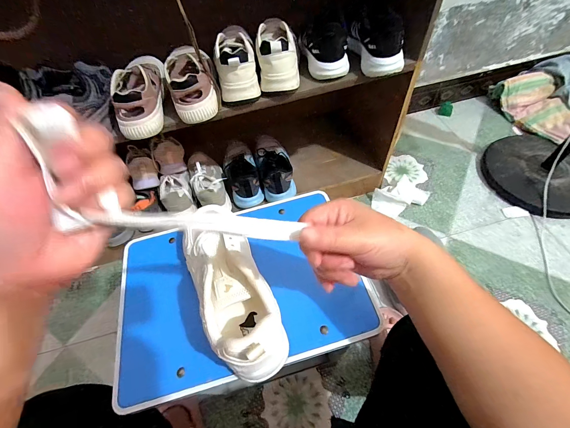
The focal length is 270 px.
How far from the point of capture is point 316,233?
0.204 meters

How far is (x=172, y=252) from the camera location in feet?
1.400

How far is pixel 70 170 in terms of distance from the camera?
0.505 ft

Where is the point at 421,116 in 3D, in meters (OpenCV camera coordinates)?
(0.622, -0.442, 1.227)

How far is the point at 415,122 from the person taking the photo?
120.3 centimetres

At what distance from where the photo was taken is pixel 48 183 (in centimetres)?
15.0

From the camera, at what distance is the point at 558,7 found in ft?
3.387

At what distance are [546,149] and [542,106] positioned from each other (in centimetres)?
29.2

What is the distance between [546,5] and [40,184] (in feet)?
5.270

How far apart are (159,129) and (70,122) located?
1.401ft

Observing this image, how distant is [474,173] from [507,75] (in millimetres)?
554

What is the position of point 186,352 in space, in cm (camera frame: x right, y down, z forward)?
(-12.6, 17.6, 34.5)

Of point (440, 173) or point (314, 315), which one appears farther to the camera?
point (440, 173)

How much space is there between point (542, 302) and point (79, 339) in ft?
4.312

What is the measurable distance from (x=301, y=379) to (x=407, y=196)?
2.205ft

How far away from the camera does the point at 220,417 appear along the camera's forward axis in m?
0.644

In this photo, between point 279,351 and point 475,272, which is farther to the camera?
point 475,272

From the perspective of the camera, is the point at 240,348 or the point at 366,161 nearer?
the point at 240,348

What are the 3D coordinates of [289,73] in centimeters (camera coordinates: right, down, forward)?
(1.0, -28.8, 55.5)

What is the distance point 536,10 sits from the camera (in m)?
1.014

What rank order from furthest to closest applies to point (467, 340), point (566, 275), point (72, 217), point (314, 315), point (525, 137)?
point (525, 137) > point (566, 275) > point (314, 315) > point (467, 340) > point (72, 217)

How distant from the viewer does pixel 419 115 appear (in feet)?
3.987

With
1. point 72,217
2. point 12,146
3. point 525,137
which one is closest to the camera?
point 12,146
